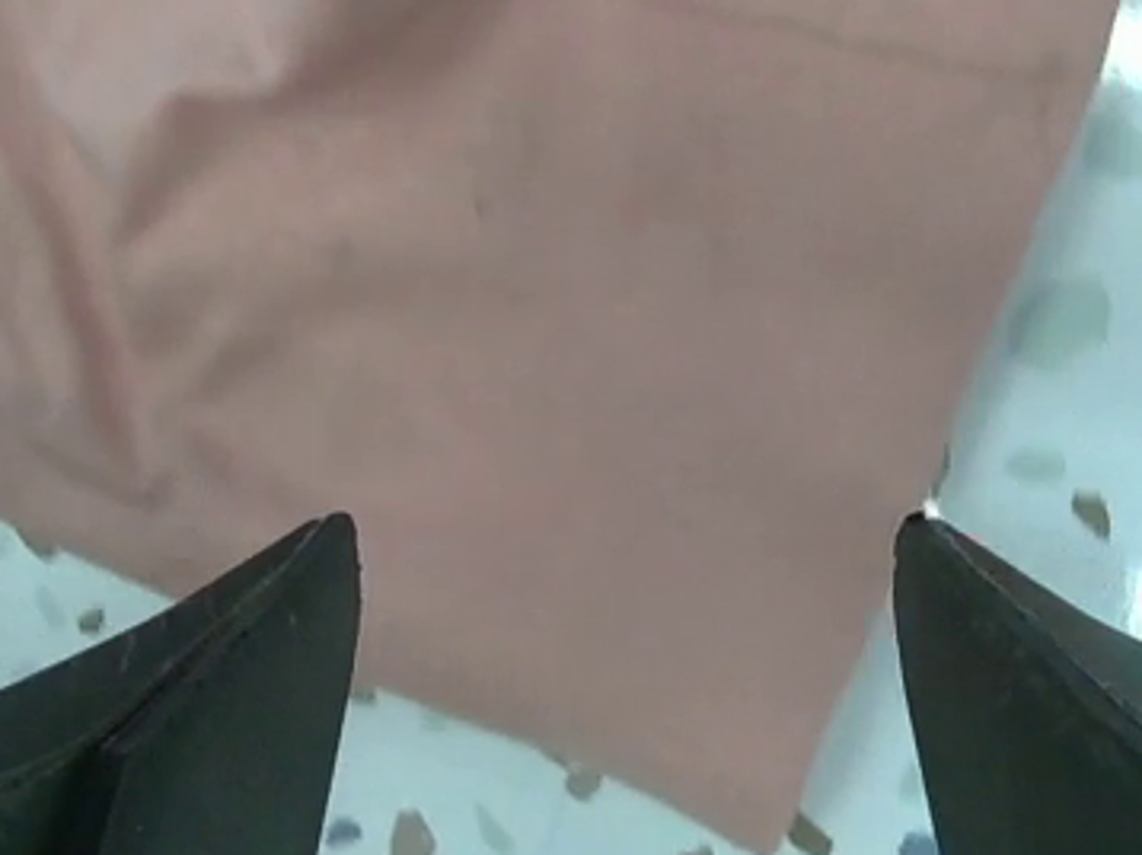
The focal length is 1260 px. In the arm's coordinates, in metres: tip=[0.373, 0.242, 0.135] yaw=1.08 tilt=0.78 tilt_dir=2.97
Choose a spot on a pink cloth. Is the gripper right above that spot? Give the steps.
Pink cloth: pixel (521, 52)
Going straight down, the gripper lands at: (794, 408)
Gap right in the picture: about -0.059 m
Gap up in the picture: about 0.073 m
Picture right, in the arm's axes = (cos(yaw), sin(yaw)) = (cos(1.08), sin(1.08)) = (0.471, 0.882)
Picture up, in the arm's axes = (-sin(yaw), cos(yaw)) = (-0.882, 0.471)
Move = gap right * picture right + gap up * picture up = -0.059 * (0.471, 0.882) + 0.073 * (-0.882, 0.471) = (-0.092, -0.018) m
New position = tip + move = (0.373, 0.242) + (-0.092, -0.018) = (0.281, 0.224) m
Length of the move = sqrt((-0.092)^2 + (-0.018)^2) = 0.094 m
Lined up (within 0.02 m)? 0.094 >= 0.02, so no
